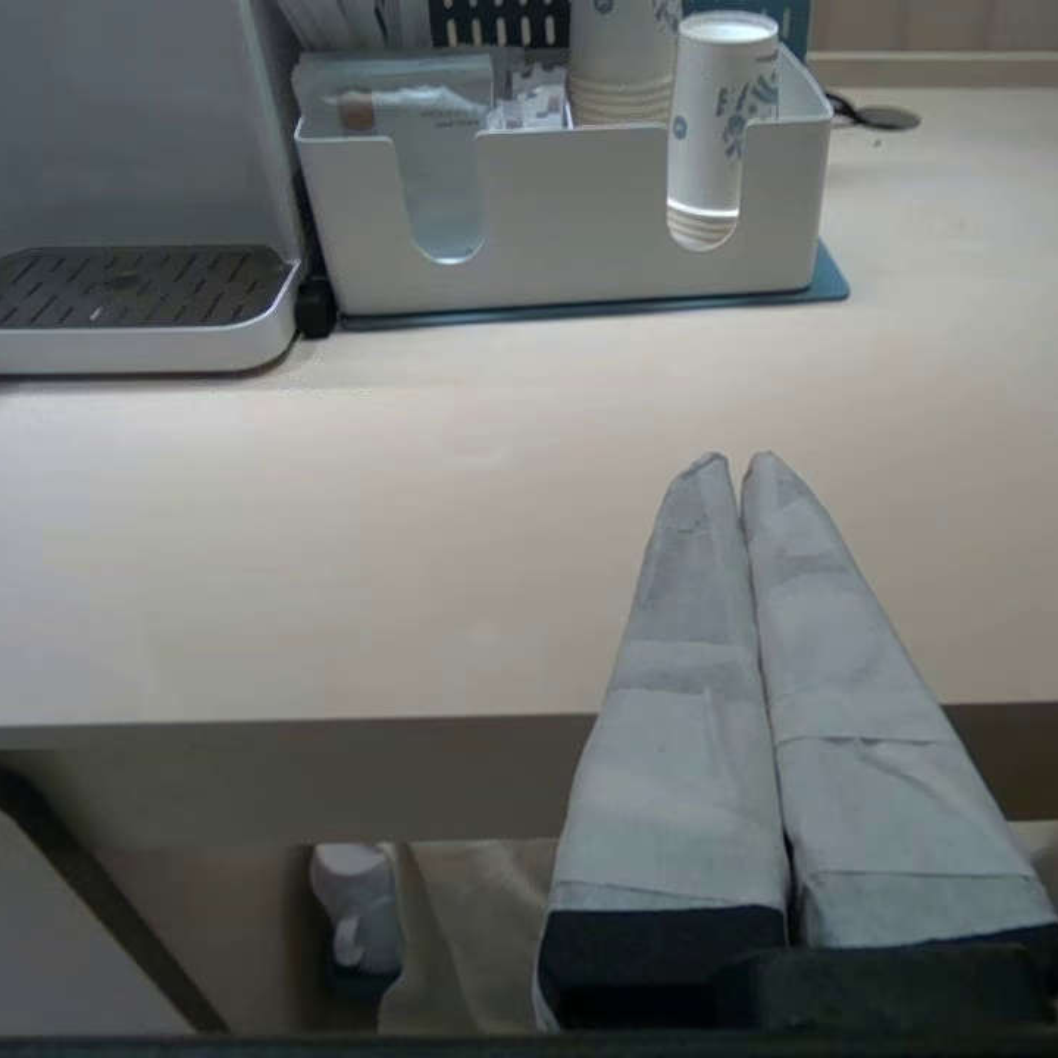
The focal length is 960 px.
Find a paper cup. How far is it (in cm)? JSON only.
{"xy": [748, 75], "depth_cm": 49.2}
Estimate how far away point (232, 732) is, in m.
0.35
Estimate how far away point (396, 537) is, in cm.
41.4
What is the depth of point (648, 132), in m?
0.49
